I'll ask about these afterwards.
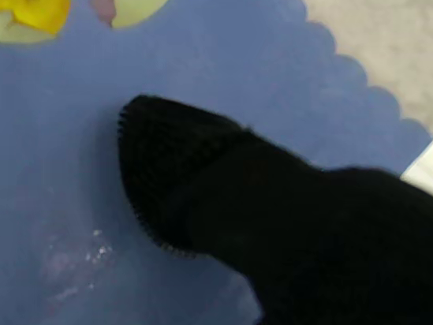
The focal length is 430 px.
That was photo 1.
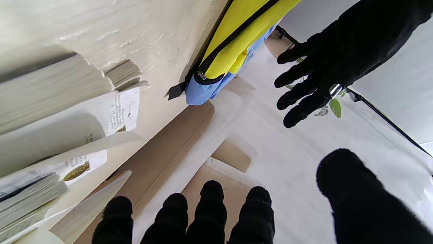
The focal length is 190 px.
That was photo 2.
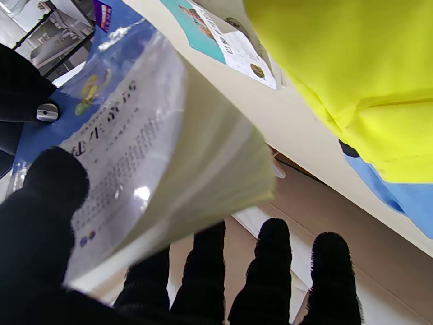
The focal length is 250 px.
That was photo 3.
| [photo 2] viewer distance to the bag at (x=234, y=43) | 28.2 centimeters. |
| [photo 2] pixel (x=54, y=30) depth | 9.7 centimeters. |
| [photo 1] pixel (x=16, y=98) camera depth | 10.8 centimeters. |
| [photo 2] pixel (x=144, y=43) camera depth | 17.4 centimeters. |
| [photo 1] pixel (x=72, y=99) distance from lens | 11.5 centimeters. |
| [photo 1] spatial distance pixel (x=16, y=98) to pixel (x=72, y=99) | 1.5 centimeters. |
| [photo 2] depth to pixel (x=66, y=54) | 11.4 centimeters. |
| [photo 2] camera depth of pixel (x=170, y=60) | 23.7 centimeters. |
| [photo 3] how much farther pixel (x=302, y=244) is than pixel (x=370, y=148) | 31.5 centimeters. |
